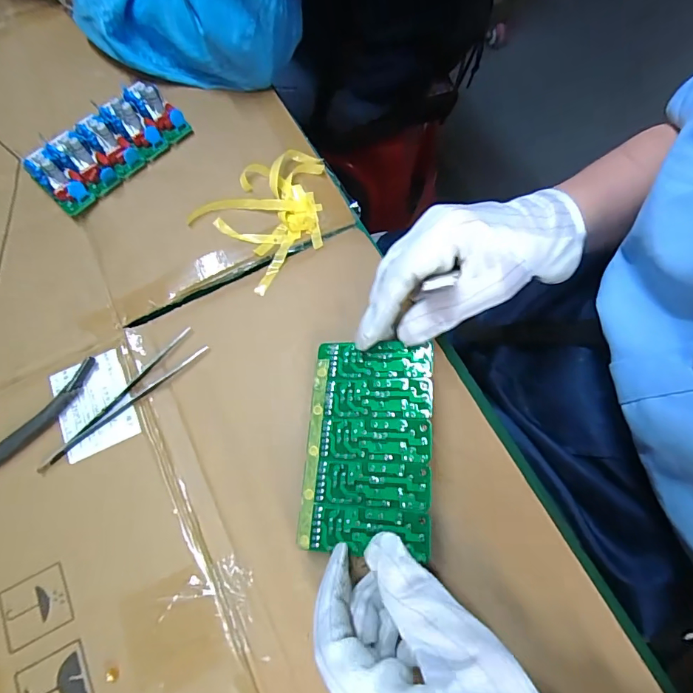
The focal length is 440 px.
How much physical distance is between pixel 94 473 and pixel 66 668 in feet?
0.360

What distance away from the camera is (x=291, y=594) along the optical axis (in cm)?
26.9

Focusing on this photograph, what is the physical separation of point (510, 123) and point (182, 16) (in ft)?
4.562

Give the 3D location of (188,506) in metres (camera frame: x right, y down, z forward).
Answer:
(-0.104, 0.105, 0.290)

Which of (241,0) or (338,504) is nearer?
(338,504)

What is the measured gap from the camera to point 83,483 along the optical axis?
295 mm

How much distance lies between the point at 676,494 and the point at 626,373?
77 millimetres

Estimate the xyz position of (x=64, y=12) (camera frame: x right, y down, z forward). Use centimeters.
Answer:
(-28.5, -33.8, 44.6)

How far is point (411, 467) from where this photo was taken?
257mm

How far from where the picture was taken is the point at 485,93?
1.409 metres

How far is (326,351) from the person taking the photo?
30.1 centimetres

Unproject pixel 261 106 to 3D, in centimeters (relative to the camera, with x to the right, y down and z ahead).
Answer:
(-7.8, -22.1, 40.6)

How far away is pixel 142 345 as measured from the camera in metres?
0.332

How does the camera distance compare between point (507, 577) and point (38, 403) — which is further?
point (38, 403)

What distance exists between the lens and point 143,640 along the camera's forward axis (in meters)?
0.260

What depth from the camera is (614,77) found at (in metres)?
1.579

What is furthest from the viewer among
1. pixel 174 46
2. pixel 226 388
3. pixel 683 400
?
pixel 174 46

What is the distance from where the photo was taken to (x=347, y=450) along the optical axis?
271mm

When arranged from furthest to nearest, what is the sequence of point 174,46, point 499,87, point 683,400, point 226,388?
1. point 499,87
2. point 174,46
3. point 226,388
4. point 683,400

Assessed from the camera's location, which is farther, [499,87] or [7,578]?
[499,87]

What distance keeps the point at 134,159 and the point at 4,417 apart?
22.7cm

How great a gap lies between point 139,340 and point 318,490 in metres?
0.180

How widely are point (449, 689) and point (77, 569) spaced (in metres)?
0.232
